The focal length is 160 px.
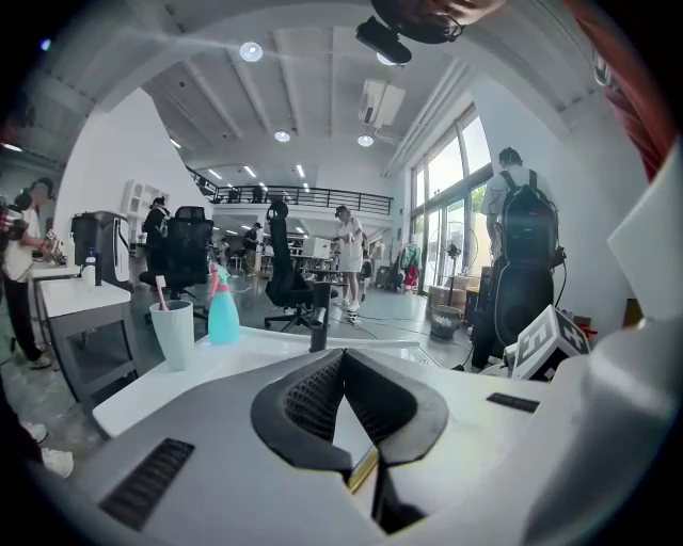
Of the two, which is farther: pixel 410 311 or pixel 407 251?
pixel 407 251

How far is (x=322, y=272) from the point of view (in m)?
1.27

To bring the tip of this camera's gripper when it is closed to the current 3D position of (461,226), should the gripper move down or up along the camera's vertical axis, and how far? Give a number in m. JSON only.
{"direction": "up", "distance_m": 1.066}

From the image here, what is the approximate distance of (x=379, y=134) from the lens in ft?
15.89

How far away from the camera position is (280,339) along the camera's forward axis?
0.41m

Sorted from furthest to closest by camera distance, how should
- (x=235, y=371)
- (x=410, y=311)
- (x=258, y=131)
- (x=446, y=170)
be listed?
1. (x=258, y=131)
2. (x=446, y=170)
3. (x=410, y=311)
4. (x=235, y=371)

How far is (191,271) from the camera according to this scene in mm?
1274

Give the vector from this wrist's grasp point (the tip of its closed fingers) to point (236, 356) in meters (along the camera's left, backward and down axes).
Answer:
(0.255, -0.201, 0.148)

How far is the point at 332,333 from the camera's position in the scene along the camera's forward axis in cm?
167.5

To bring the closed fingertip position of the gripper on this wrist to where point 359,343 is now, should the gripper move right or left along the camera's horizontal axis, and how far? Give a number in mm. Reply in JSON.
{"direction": "right", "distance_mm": 38}

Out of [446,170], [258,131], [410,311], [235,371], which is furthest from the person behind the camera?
[258,131]

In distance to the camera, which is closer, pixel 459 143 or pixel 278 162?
pixel 459 143

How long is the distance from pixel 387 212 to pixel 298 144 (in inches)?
196.62

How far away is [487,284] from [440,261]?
2.50 metres

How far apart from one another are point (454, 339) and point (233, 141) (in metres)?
10.12

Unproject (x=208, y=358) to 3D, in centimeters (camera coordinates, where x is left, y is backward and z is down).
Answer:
(29.9, -27.4, 19.8)

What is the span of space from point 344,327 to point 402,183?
6278 mm

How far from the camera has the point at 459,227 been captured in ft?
10.62

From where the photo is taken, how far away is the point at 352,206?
263.11 inches

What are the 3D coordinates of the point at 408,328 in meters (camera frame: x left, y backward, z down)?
(-0.888, -2.027, 0.793)

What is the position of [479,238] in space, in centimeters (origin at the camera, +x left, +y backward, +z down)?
(-282.0, -270.9, -66.2)

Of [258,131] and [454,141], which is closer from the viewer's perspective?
[454,141]

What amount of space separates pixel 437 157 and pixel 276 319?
20.154ft

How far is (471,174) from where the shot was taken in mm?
2691

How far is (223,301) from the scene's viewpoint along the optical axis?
350mm

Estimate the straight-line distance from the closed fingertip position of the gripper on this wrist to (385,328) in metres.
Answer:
2.07

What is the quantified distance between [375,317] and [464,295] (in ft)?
5.49
